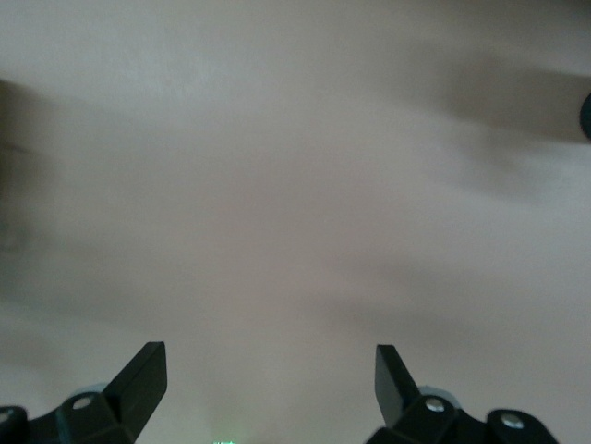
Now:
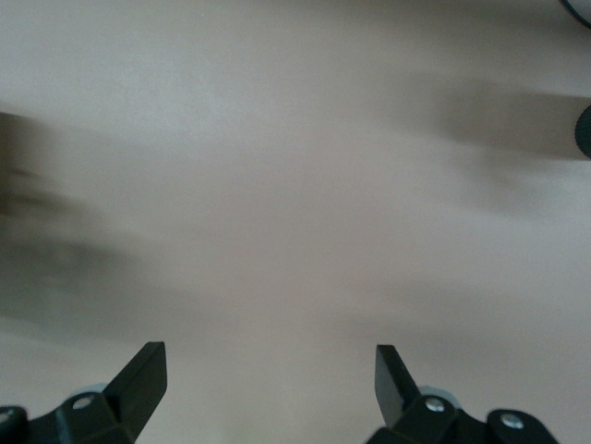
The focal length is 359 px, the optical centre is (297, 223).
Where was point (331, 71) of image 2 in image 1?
[330, 37]
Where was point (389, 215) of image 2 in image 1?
[384, 194]
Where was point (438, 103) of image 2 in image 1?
[441, 77]
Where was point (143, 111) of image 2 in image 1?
[123, 71]
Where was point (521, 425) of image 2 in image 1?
on the gripper
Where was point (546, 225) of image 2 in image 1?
[543, 209]
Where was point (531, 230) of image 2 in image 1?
[528, 215]
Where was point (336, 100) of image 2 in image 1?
[334, 68]
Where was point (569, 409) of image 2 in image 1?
[551, 392]
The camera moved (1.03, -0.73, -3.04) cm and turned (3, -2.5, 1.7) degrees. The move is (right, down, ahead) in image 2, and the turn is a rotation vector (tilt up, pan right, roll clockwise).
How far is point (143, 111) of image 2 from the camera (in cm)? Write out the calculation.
Match in image 1: (123, 71)
Lens distortion: small
With the camera's turn undone = (123, 71) rotated by (-3, 2.5, -1.7) degrees = (141, 100)
Parallax in y = 100 − 111 = -11 px
Pixels from centre = 100 − 223 = -123 px
Depth = (focal length × move down − pixels from centre × move ahead) ÷ parallax = (359 × (-0.73) − (-123) × (-3.04)) ÷ (-11) = (-262.07 − 373.92) ÷ (-11) = -635.99 ÷ (-11) = 57.8 cm
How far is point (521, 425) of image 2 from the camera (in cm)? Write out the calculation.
Match in image 1: it moves with the camera, so can't triangulate
Depth ≈ 9.4 cm
